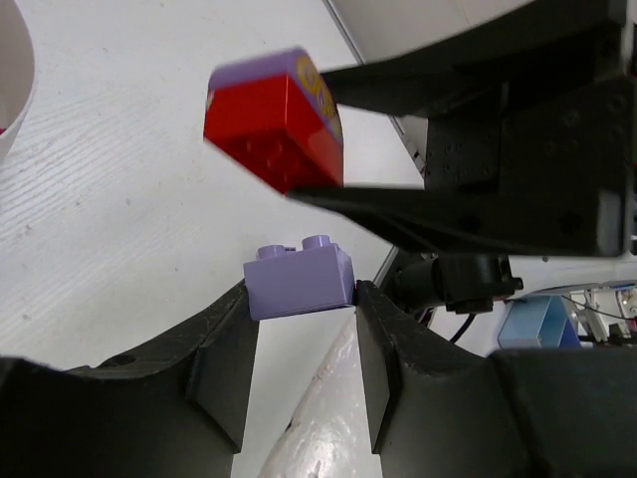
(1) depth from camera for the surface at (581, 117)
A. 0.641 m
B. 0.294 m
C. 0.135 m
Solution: C. 0.135 m
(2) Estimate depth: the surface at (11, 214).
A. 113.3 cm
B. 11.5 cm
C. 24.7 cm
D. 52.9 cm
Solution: C. 24.7 cm
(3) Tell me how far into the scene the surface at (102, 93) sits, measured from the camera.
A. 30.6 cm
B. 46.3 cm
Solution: A. 30.6 cm
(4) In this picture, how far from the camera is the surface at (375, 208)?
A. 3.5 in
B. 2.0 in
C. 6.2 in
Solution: C. 6.2 in
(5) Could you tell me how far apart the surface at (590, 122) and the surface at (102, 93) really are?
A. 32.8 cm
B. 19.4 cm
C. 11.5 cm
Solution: A. 32.8 cm
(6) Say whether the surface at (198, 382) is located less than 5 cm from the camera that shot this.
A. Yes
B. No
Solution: B. No
